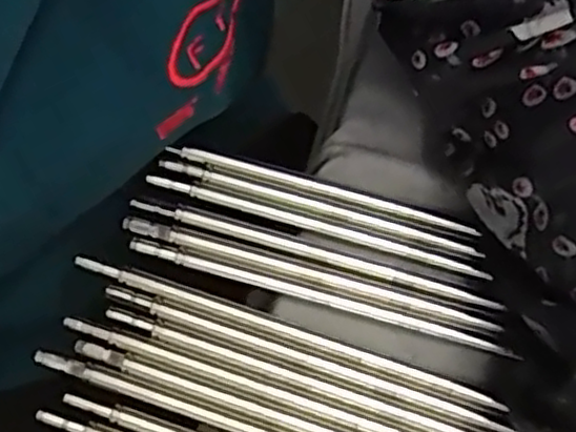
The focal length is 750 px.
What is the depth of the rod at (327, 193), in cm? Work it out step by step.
Edges: (179, 151), (475, 234)
True size: about 12.3 cm
Apparent size = sqrt((475 - 179)^2 + (234 - 151)^2) = 307 px
Depth = focal length * true size / apparent size = 750 * 12.3 / 307 = 30.0 cm
